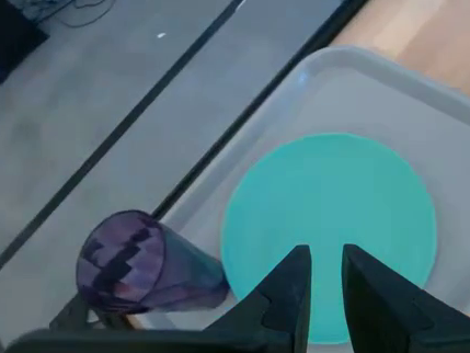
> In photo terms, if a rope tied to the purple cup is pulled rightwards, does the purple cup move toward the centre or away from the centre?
Toward the centre
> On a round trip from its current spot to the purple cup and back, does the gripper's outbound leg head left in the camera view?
Yes
